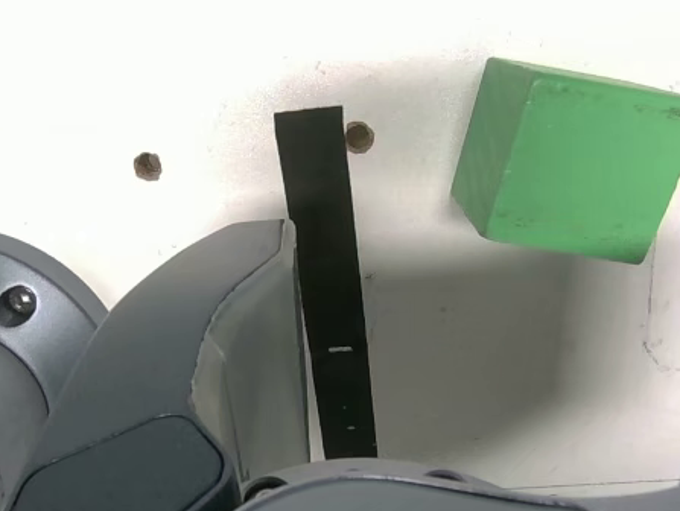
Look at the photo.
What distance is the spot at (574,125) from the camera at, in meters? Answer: It's about 0.137 meters away.
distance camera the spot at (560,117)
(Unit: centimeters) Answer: Looks like 13.7 centimeters.
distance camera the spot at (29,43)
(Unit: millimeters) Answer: About 162 millimeters from the camera.
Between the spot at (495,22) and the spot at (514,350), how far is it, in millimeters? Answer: 104 millimeters or so.
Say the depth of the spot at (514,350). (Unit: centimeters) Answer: I'd estimate 20.5 centimeters.
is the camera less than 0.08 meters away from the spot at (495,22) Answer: No
